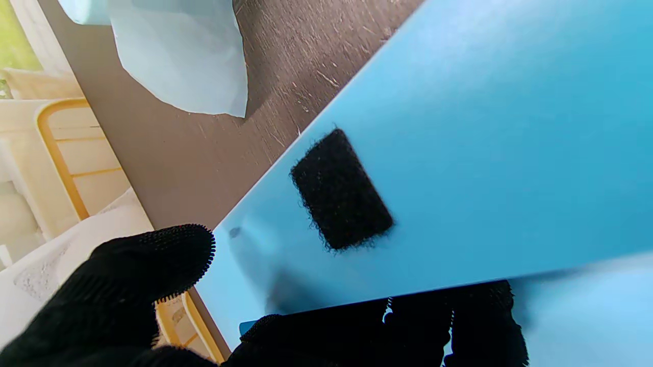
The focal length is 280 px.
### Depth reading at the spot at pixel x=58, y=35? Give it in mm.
383

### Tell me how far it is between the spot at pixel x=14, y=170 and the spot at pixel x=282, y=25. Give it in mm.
394

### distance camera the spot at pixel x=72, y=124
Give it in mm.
384

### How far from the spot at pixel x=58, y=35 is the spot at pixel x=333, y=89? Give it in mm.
485

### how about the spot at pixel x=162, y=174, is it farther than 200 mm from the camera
yes

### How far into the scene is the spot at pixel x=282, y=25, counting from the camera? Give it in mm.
130

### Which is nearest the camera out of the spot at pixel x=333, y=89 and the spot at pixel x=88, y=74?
spot at pixel x=333, y=89

